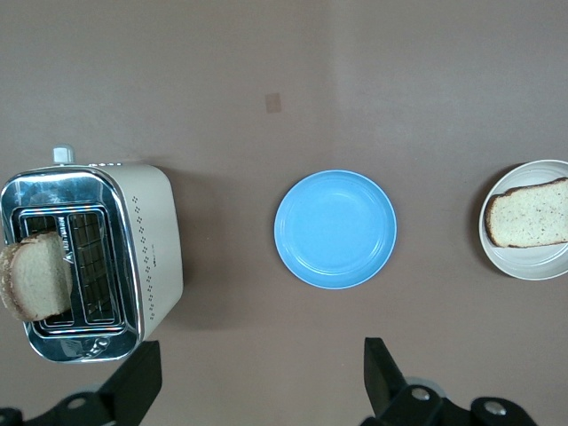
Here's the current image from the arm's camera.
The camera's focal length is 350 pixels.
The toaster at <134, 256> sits 417 mm from the camera.
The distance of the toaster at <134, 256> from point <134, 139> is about 239 mm.
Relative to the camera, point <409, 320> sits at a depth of 605 mm.
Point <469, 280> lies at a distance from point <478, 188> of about 158 mm.
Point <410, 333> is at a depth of 609 mm.
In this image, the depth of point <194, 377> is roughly 634 mm.
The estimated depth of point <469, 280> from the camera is 590 mm.
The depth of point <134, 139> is 564 mm.
